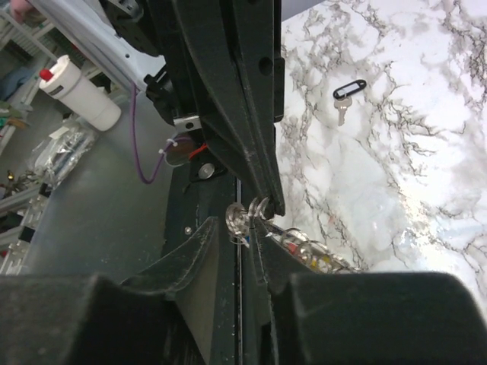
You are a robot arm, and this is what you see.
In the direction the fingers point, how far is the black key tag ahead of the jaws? about 30.5 centimeters
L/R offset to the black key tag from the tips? right: 16.9 centimeters
